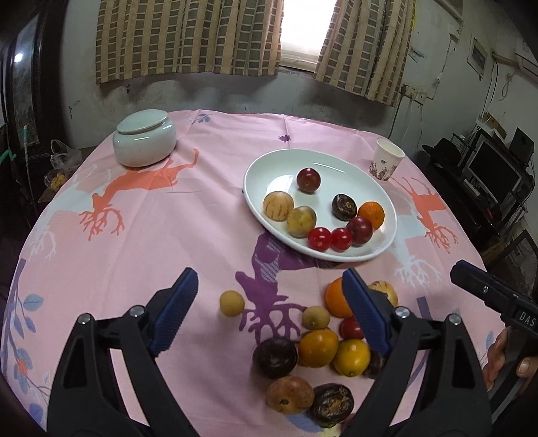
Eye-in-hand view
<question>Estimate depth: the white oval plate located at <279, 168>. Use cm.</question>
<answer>Roughly 36.8 cm.</answer>
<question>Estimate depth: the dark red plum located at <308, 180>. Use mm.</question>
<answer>Roughly 331 mm.</answer>
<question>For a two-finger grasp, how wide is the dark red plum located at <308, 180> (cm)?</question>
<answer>Roughly 4.3 cm.</answer>
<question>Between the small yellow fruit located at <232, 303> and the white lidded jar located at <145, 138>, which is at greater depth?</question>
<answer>The white lidded jar.</answer>
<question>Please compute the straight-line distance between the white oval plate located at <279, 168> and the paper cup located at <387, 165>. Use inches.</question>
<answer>Roughly 9.1 in.</answer>
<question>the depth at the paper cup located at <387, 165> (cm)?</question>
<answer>Roughly 37.9 cm.</answer>
